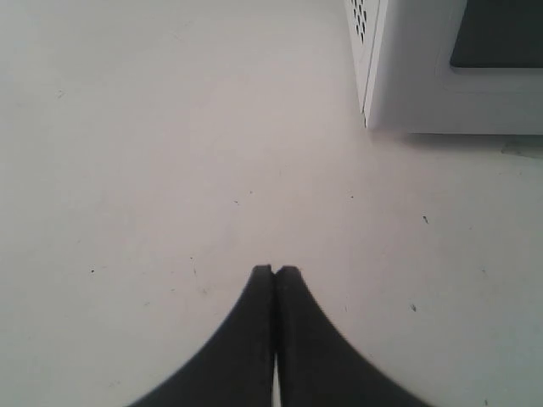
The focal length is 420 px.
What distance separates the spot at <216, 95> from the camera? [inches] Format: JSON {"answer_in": 17.6}
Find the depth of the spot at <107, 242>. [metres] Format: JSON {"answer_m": 0.296}
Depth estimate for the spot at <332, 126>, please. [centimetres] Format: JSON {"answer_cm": 39.9}
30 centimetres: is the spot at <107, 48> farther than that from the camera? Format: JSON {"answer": true}
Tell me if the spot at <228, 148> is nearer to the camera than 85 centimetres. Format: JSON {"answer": true}
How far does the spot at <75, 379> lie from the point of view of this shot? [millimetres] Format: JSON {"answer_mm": 224}
